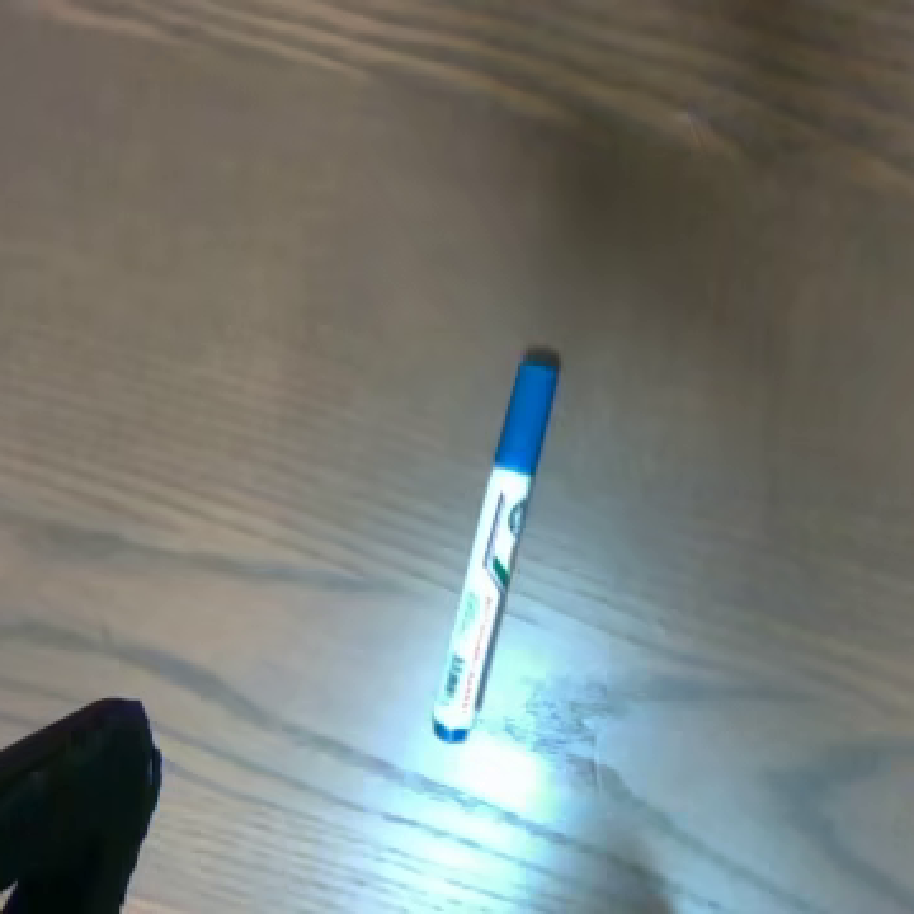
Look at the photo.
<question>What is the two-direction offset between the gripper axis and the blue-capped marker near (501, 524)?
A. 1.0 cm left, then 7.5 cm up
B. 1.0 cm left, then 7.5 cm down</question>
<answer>B. 1.0 cm left, then 7.5 cm down</answer>
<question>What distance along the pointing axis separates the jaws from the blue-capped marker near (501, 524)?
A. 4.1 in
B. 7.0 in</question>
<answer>B. 7.0 in</answer>
